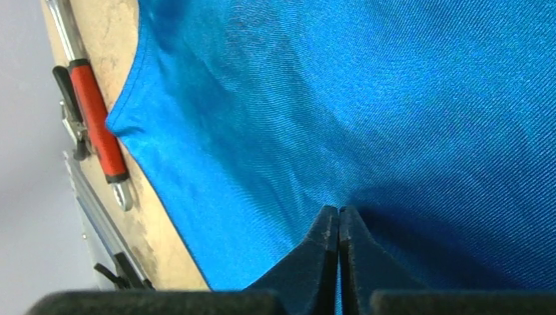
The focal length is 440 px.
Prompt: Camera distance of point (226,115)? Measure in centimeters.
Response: approximately 20.4 cm

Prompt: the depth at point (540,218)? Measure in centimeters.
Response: approximately 9.0 cm

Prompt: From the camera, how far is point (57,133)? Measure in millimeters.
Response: approximately 629 mm

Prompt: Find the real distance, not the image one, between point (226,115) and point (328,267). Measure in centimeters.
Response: approximately 12.6 cm

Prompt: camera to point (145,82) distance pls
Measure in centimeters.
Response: approximately 26.6 cm

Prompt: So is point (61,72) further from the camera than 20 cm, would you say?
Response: yes

